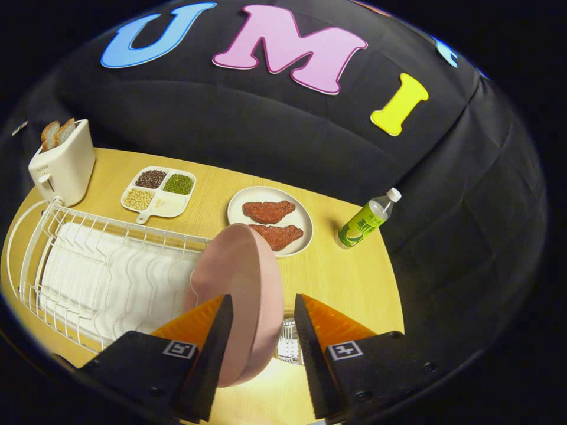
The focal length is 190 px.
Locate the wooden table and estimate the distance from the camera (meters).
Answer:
[348, 277], 0.418 meters

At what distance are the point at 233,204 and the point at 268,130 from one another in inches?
10.68

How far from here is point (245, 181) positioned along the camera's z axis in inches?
20.83

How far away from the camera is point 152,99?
0.342m

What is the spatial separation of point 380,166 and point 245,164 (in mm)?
514

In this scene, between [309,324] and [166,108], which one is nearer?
[309,324]

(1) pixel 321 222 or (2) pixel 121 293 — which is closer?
(2) pixel 121 293

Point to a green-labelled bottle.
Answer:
(367, 219)

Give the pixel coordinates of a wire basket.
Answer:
(290,344)

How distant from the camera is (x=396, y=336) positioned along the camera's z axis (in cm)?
6.2

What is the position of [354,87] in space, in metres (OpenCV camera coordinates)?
(0.208, -0.407, 0.410)

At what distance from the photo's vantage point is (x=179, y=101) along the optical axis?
375 mm

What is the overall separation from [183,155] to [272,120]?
0.972 feet

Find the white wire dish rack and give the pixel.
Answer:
(87,277)

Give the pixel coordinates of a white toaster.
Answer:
(64, 164)

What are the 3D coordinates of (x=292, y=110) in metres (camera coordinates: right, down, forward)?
(0.030, -0.322, 0.464)

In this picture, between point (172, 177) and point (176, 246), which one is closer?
point (176, 246)

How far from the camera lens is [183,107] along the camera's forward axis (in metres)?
0.396

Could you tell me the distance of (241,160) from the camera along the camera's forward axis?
0.580m

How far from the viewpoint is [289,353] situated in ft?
0.751

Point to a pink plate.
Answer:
[236, 266]

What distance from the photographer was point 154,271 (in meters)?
0.266

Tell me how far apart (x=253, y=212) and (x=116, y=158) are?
491 mm
